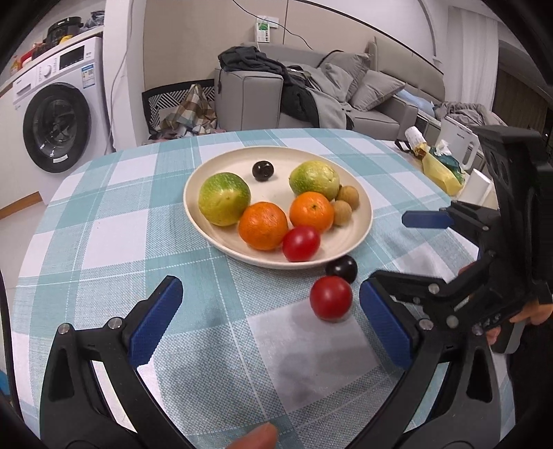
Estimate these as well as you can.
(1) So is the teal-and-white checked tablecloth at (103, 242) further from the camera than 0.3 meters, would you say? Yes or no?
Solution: no
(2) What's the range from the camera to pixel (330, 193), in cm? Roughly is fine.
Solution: approx. 21 centimeters
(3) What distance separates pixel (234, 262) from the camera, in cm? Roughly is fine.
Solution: approx. 18 centimeters
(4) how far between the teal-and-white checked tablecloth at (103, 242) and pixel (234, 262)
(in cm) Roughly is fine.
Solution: approx. 14 centimeters
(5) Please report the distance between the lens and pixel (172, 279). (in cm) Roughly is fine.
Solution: approx. 10 centimeters
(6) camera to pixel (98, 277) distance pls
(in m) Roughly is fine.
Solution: approx. 0.14 meters
